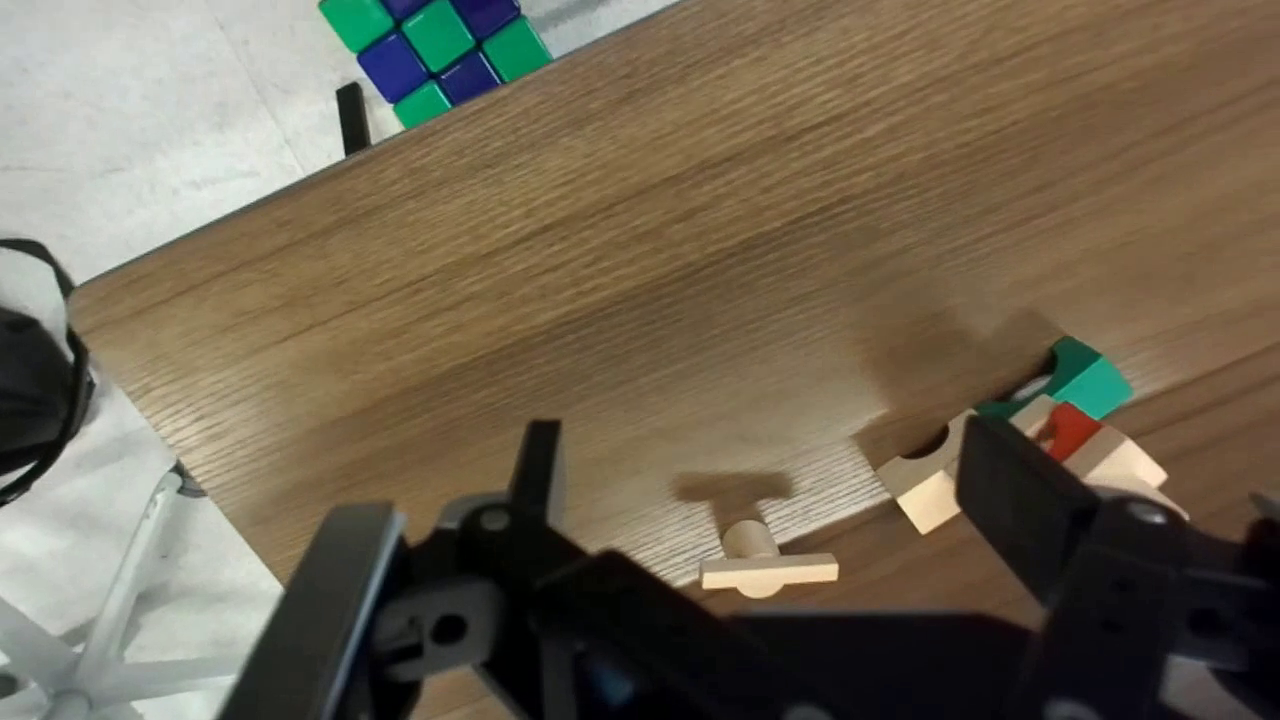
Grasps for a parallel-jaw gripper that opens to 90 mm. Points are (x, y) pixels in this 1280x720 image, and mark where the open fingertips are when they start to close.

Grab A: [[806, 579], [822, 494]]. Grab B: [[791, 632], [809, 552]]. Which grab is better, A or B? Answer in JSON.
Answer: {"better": "A", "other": "finger_hits_object"}

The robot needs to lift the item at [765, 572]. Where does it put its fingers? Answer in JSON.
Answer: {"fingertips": [[737, 603], [739, 500]]}

